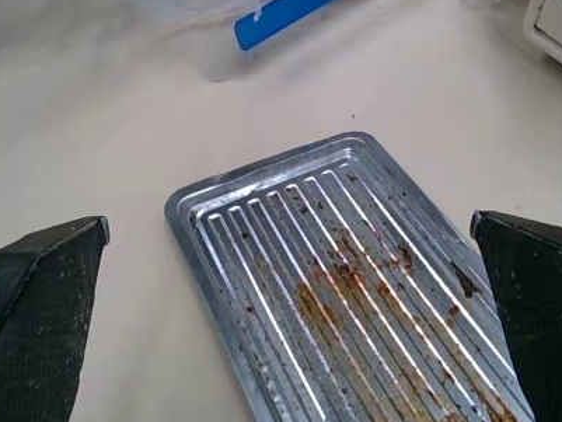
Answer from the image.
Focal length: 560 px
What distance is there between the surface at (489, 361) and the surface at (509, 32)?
24.3 cm
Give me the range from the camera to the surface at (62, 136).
35.4 cm
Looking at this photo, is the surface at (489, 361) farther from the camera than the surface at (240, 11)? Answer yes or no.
No
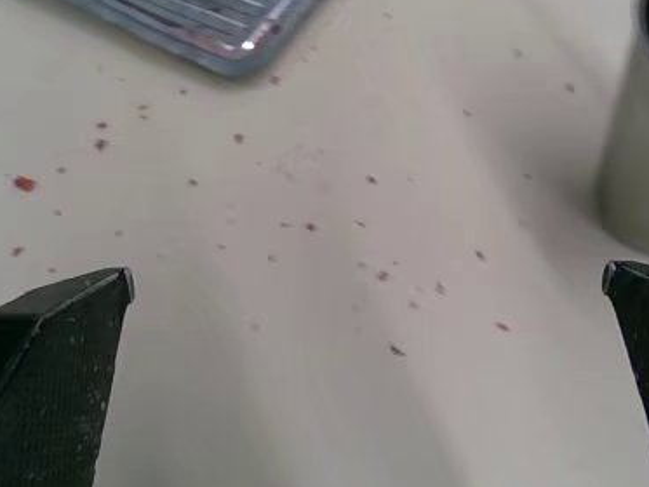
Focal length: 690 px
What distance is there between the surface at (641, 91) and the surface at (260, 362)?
15.7 cm
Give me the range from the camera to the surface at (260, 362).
25.3 cm
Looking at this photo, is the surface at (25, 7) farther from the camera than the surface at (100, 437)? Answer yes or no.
Yes
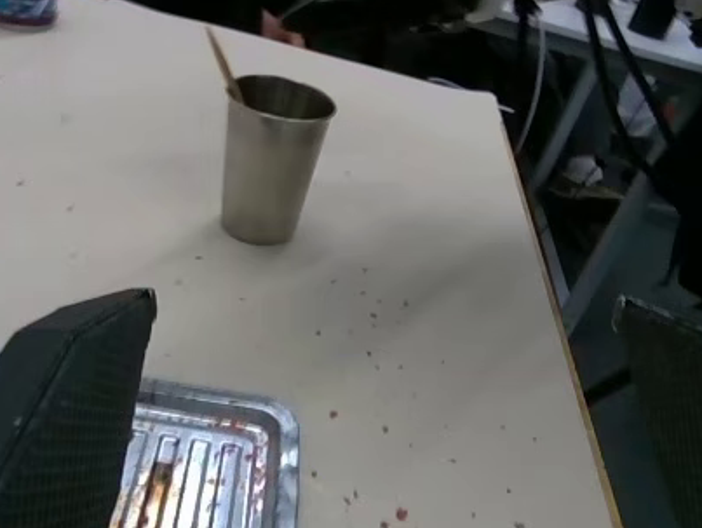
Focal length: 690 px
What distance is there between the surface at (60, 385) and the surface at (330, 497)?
23.8 cm
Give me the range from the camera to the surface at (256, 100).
42.9 cm
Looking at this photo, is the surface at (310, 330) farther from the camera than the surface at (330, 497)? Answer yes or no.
Yes
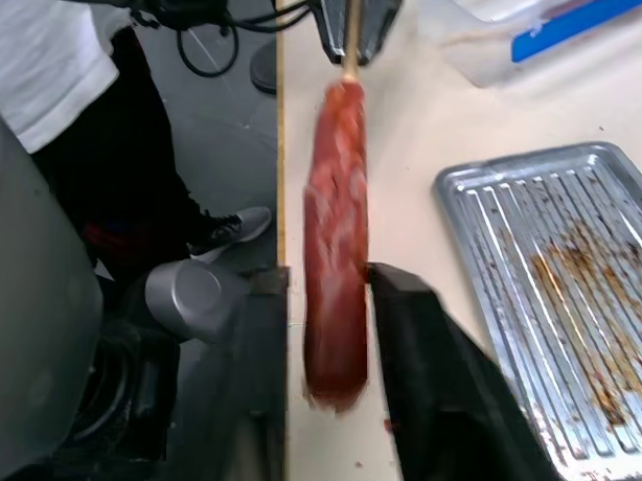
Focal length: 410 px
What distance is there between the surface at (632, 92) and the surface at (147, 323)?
47.6 cm
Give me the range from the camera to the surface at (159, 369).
38.3 cm
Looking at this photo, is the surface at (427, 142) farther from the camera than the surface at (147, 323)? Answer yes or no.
No
